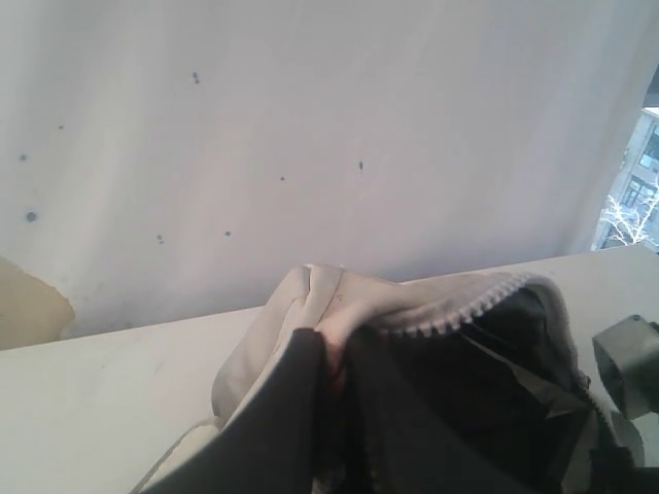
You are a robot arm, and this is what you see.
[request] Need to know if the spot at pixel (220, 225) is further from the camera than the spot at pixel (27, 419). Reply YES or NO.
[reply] YES
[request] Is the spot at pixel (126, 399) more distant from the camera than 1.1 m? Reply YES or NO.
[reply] NO
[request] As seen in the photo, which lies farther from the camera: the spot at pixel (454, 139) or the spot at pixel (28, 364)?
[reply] spot at pixel (454, 139)
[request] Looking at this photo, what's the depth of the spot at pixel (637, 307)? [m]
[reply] 0.664
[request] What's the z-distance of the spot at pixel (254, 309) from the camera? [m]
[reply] 0.611
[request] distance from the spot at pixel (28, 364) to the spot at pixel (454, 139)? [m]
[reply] 0.549
